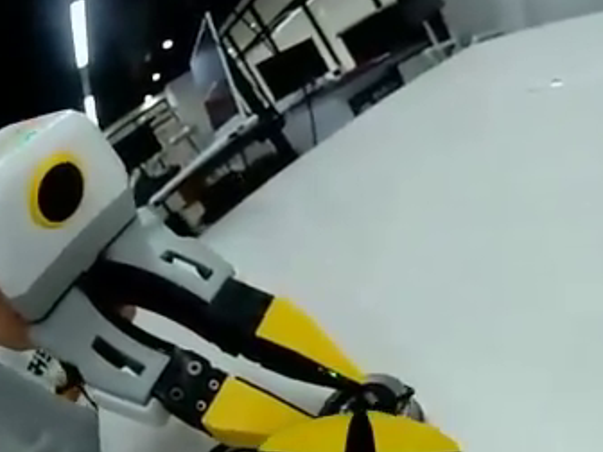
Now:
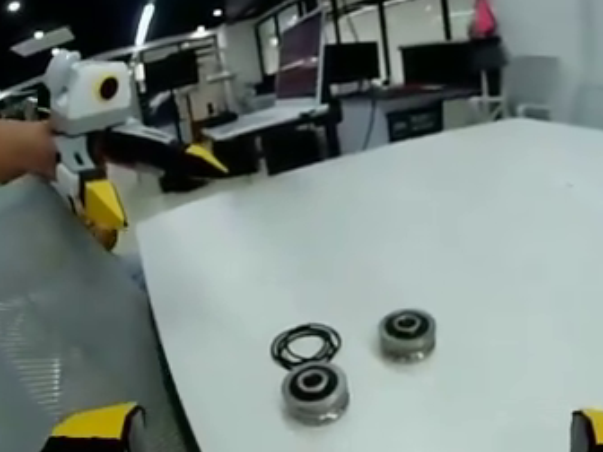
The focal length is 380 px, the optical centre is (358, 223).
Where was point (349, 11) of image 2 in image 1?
[278, 23]
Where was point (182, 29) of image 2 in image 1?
[131, 106]
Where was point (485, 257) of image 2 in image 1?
[474, 220]
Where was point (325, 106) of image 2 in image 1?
[254, 117]
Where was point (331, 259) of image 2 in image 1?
hidden
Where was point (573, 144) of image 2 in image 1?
[539, 43]
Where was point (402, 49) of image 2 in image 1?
[341, 35]
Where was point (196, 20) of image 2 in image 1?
[140, 92]
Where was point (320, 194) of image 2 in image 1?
[265, 217]
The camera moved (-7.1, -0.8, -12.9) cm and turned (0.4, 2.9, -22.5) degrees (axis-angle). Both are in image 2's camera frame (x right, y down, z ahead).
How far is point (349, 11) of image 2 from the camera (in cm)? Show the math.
In image 1: (278, 23)
Lens distortion: too large to triangulate
Depth ≈ 387.6 cm
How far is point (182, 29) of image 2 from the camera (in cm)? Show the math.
In image 1: (131, 106)
Lens distortion: too large to triangulate
Depth ≈ 397.5 cm
